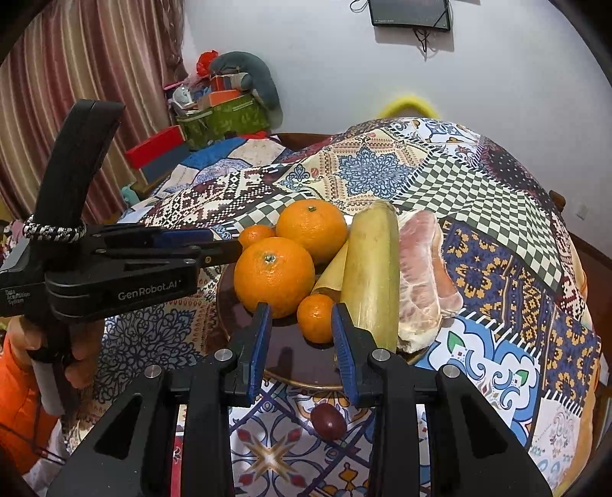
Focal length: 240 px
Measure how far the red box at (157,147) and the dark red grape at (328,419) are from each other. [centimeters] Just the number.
114.3

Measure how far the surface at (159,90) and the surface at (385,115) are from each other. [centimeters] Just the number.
161.0

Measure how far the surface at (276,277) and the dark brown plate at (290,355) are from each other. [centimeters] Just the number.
5.6

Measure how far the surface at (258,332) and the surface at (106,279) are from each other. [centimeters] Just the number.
7.1

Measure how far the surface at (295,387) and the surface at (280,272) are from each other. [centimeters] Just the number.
8.2

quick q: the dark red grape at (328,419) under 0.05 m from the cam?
No.

